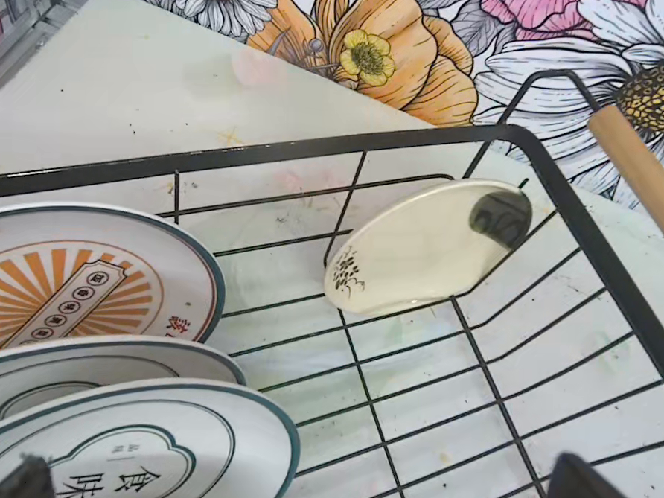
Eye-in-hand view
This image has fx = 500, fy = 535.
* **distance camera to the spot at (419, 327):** 42.6cm
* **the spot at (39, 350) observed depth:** 17.4cm
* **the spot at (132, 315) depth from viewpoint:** 29.5cm
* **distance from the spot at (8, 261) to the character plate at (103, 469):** 10.0cm
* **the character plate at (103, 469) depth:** 22.9cm
